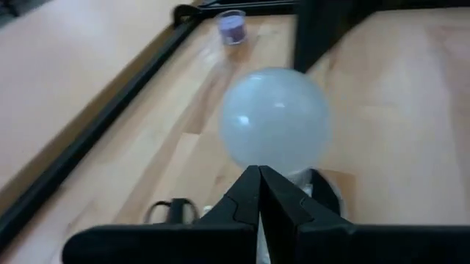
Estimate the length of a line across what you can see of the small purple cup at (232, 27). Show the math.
True span ≈ 4.9 cm
Opposite edges: (218, 28), (245, 27)
Span in the image = √((245 - 218)² + (28 - 27)²) = 27 px
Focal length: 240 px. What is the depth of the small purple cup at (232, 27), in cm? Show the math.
Depth = focal length · true span / span in the image = 240 · 4.9 / 27 = 43.6 cm
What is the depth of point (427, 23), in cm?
36.9
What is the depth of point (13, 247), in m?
0.25
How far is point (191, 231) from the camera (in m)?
0.03
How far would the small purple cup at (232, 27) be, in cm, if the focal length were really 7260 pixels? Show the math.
Depth = focal length · true span / span in the image = 7260 · 4.9 / 27 = 1317.6 cm
